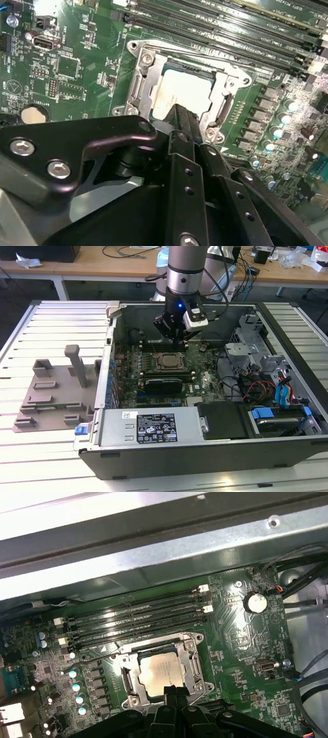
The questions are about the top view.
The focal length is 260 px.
Input: Need the farther of the spot at (103,19) and the spot at (252,189) from the camera.
Output: the spot at (103,19)
Input: What depth does the camera see the spot at (198,141) at?
Output: about 13.5 cm
Input: Tell me the distance between the spot at (218,9) and the cpu at (183,89).
Output: about 6.3 cm
Input: Which lies at a shorter distance from the camera: the spot at (218,9) or the spot at (297,154)?
Output: the spot at (218,9)
Input: How far is the spot at (79,68) beyond the spot at (2,163) as seen from the camera?
Output: about 14.1 cm
